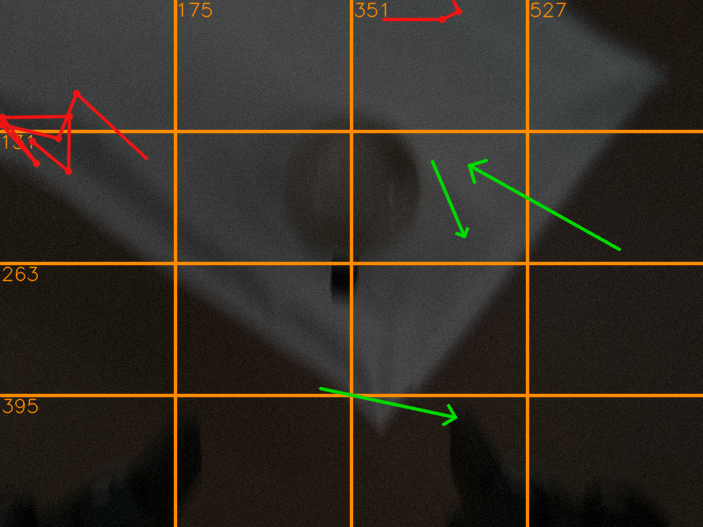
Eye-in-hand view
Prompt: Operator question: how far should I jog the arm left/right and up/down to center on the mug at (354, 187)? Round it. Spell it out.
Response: One centimetre to the right, ten centimetres up

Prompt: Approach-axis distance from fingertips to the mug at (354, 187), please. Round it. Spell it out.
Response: Twenty centimetres

